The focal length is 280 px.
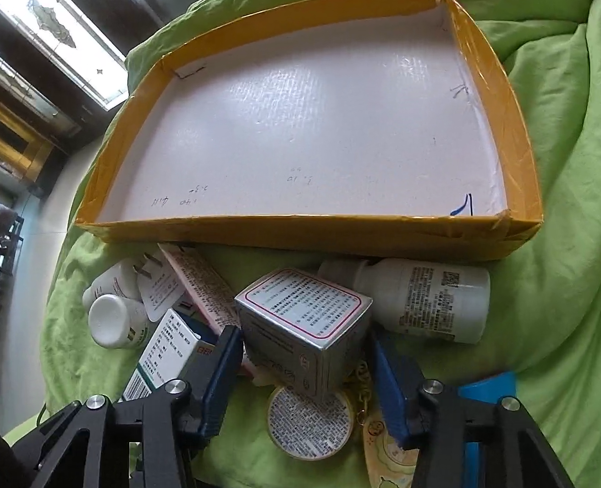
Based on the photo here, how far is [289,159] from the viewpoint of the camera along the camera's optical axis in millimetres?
174

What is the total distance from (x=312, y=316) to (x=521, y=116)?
5.11 inches

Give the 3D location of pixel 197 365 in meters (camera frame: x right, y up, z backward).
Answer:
(-0.035, -0.041, -0.085)

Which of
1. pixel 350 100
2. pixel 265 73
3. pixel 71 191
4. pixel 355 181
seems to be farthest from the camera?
pixel 71 191

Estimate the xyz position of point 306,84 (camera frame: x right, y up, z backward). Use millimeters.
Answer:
(4, 125, -196)

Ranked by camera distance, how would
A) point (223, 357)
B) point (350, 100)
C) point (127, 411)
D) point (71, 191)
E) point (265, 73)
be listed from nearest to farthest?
point (127, 411)
point (223, 357)
point (350, 100)
point (265, 73)
point (71, 191)

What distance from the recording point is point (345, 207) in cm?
14.9

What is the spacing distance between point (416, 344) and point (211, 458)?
0.125 m

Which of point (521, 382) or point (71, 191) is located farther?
point (71, 191)

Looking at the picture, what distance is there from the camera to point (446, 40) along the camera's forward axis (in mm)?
163

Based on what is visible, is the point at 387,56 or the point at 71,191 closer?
the point at 387,56

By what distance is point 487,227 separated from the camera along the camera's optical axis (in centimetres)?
8.5

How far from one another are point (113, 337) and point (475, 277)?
0.603 ft

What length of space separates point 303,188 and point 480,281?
108mm

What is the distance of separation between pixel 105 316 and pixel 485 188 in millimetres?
225

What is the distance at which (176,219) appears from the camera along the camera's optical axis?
0.136m

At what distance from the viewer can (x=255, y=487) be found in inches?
4.02

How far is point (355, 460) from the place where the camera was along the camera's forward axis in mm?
104

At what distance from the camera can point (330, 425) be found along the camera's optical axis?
0.326 ft

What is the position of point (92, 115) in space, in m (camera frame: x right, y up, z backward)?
(-1.413, 0.910, -1.388)

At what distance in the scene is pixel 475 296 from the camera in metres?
0.092

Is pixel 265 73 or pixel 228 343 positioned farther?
pixel 265 73

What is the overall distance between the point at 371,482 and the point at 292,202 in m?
0.152
